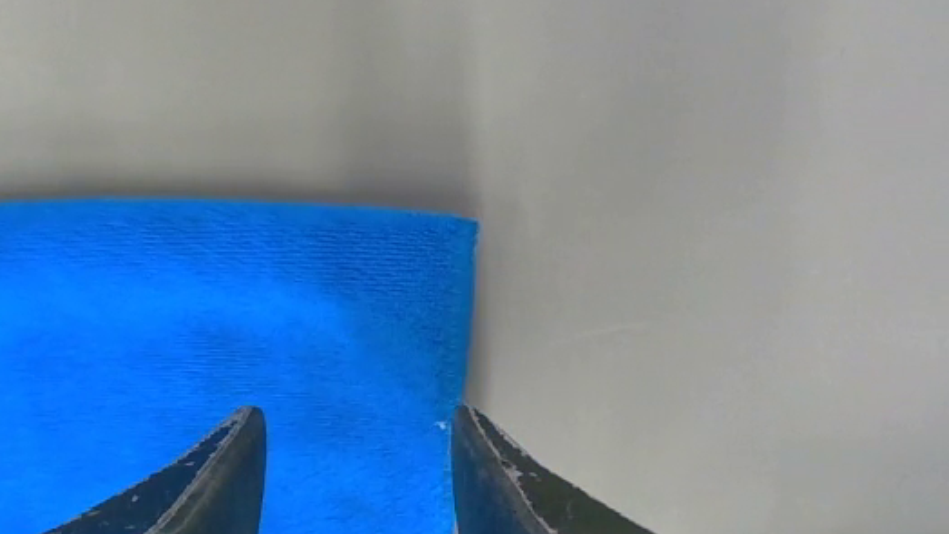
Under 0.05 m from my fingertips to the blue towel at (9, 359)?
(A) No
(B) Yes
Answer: A
